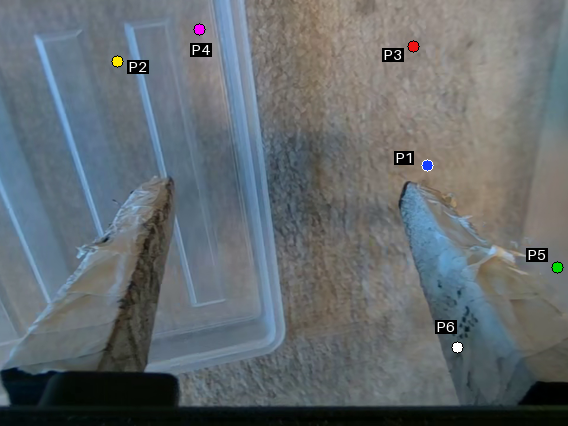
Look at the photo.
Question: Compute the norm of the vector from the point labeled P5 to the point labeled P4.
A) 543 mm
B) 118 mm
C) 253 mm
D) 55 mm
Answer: C)

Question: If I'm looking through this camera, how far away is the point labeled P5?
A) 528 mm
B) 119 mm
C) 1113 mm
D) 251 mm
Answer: D)

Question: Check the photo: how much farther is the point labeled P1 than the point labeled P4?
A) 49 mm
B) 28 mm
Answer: A)

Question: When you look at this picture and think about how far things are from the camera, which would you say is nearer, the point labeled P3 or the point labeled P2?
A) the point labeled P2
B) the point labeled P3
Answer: A)

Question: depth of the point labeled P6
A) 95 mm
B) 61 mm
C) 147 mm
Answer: A)

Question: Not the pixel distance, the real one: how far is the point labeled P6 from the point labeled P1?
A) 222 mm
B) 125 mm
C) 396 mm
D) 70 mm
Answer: B)

